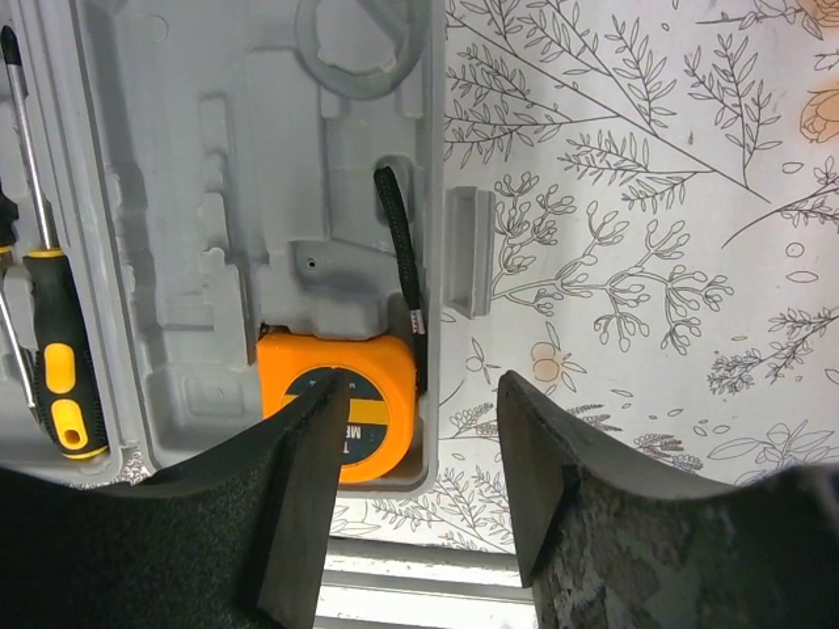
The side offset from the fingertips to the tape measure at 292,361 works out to 4.7 centimeters to the left.
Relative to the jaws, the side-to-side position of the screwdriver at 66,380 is 13.7 centimeters to the left.
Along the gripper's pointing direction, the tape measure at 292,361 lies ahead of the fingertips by 2.7 centimeters.
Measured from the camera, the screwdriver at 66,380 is 19.5 centimeters away.
